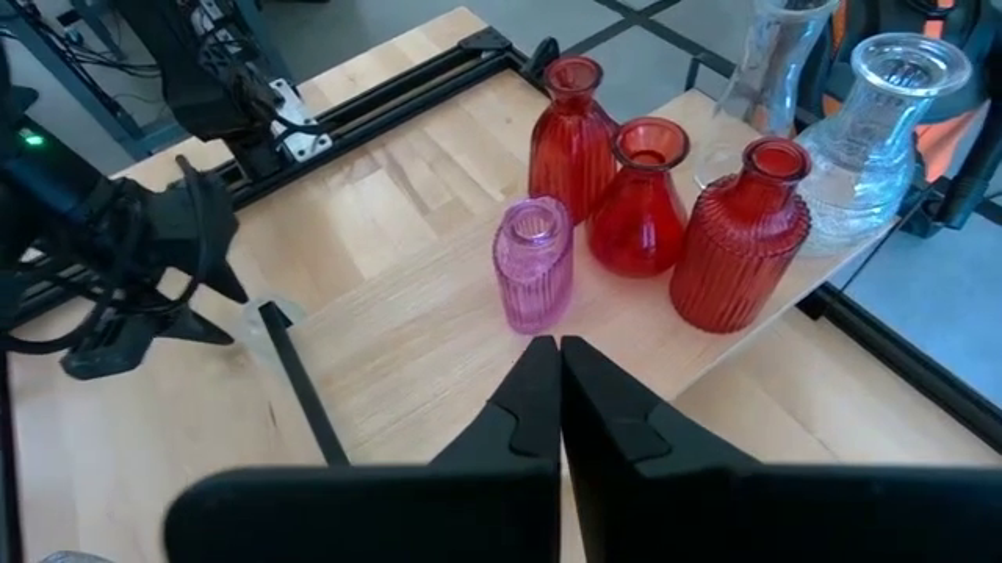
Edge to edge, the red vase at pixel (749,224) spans 6 centimeters.
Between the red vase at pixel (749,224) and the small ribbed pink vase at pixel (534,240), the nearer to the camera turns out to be the red vase.
